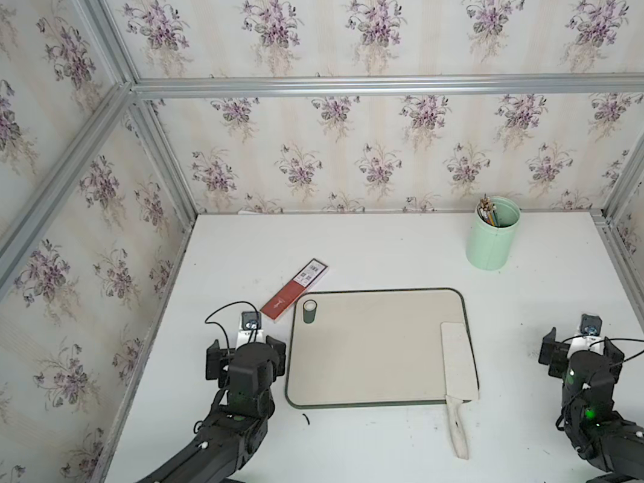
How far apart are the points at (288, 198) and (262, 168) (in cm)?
10.8
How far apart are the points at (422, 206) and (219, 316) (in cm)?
67.7
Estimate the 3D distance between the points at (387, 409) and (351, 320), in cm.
21.6
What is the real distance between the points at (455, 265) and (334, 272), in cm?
30.6
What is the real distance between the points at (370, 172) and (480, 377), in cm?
59.0
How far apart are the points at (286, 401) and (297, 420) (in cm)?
4.3
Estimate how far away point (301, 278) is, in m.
1.075
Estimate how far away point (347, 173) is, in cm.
117.4
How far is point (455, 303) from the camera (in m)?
1.038
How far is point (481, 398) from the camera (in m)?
0.891
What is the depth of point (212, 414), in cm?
66.8
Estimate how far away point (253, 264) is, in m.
1.385
